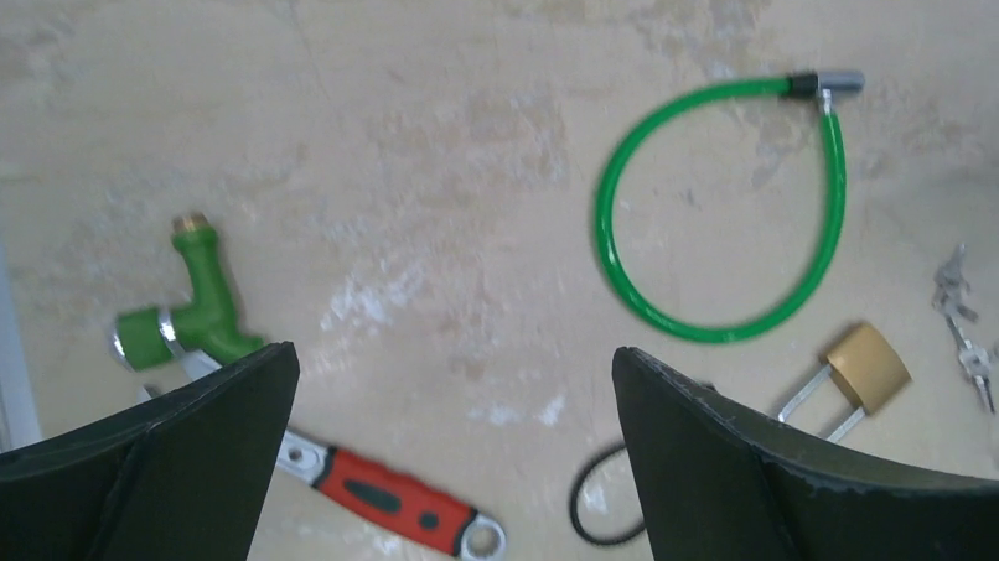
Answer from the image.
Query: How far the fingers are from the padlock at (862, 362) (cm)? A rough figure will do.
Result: The padlock at (862, 362) lies roughly 38 cm from the fingertips.
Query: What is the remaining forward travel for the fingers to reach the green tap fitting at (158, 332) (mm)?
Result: The gripper's remaining advance to be level with the green tap fitting at (158, 332) is 105 mm.
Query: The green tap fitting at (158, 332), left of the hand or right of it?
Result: To line up with the green tap fitting at (158, 332), the gripper must shift left.
